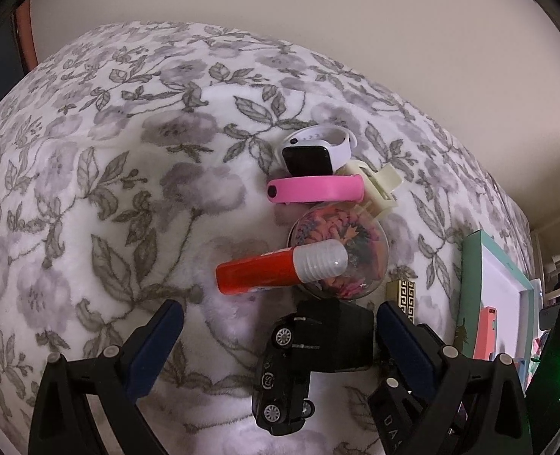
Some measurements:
camera to pixel 361,88 distance pls Answer: about 11.1 inches
What distance is pixel 432,243 from the camera at? Answer: about 7.8 inches
What's the length of the vector from pixel 317,223 to pixel 188,358? Answer: about 4.7 inches
What's the distance to pixel 168,193 from the camera position? Answer: about 6.2 inches
What distance is pixel 119,275 from the camera at? Answer: about 5.0 inches
For pixel 188,358 and pixel 416,359, whose distance to the camera is larger? Answer: pixel 188,358
